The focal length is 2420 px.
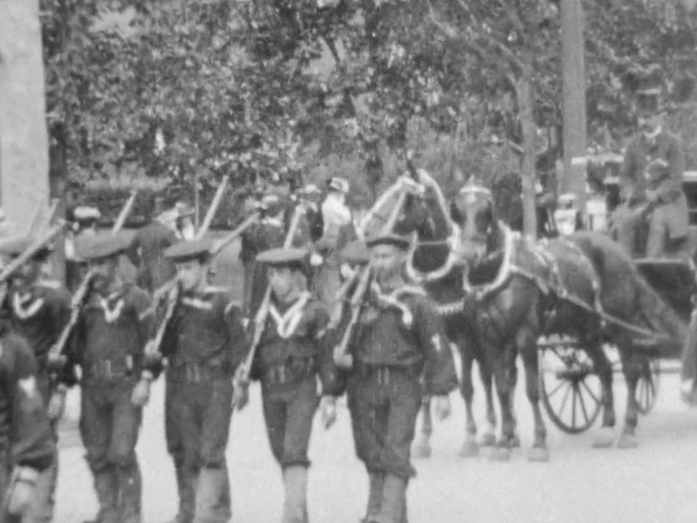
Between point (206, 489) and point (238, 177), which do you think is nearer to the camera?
point (206, 489)

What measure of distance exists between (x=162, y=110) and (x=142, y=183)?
32.5ft

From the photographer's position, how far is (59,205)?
19.7m

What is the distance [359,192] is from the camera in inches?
1801

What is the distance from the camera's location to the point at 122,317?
14065mm

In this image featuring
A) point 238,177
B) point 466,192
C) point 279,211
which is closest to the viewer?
point 466,192

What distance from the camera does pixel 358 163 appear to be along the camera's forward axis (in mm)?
43281

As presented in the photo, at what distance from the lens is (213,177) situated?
3464cm

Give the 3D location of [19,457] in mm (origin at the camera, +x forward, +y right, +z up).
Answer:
(10151, -1378, -824)

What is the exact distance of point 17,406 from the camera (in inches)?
405

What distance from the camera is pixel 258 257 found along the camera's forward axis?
47.1 feet

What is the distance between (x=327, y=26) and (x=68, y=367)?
24.7 m

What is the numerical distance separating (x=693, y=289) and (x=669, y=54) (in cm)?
2396

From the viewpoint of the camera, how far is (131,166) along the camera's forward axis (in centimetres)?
3182

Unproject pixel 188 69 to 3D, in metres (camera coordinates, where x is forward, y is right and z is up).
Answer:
(29.72, -1.97, 2.36)

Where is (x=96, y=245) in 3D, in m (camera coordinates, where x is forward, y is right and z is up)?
(14.24, -1.48, 0.10)

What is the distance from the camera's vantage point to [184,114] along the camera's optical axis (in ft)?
100

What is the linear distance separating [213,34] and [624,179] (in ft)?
57.5

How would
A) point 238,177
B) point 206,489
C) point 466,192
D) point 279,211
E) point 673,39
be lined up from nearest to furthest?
1. point 206,489
2. point 466,192
3. point 279,211
4. point 238,177
5. point 673,39

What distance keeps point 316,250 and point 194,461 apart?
11.2 m

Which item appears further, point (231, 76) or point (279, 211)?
point (231, 76)

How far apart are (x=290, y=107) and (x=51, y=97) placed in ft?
53.6

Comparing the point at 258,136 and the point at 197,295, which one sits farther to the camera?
the point at 258,136
